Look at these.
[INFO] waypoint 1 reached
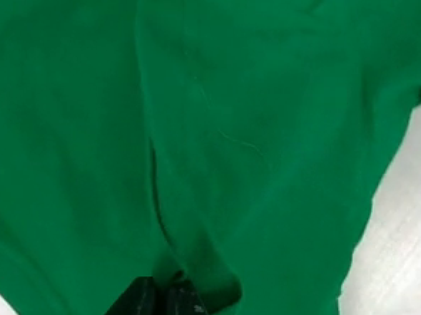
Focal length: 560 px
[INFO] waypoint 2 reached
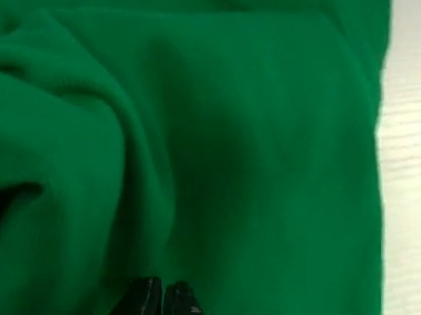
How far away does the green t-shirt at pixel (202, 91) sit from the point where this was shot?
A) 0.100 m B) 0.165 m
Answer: B) 0.165 m
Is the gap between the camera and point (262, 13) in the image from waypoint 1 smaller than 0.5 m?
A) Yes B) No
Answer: A) Yes
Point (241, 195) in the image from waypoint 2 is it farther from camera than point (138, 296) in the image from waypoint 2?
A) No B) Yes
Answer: B) Yes
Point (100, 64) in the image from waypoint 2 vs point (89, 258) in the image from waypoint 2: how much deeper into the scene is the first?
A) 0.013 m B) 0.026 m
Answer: B) 0.026 m
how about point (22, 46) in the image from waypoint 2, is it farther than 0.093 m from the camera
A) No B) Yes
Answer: B) Yes
